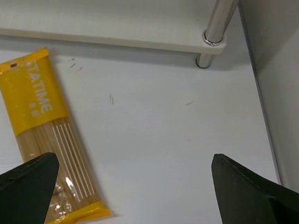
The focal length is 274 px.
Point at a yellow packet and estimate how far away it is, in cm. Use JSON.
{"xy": [49, 142], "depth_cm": 37.9}
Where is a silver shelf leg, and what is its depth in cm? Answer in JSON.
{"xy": [225, 1], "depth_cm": 31.1}
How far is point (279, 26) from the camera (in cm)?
42.9
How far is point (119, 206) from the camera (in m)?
0.375
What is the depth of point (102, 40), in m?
0.391
